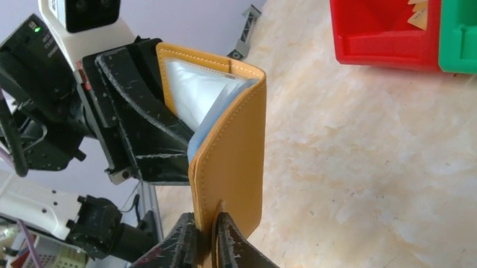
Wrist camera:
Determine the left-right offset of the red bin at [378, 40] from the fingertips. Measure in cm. That's 14.7 centimetres right.
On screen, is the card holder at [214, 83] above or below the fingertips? The card holder at [214, 83] appears above the fingertips in the picture.
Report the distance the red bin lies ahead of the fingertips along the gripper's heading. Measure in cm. About 18.4 centimetres along the axis.
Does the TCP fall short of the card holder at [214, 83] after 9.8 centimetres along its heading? no
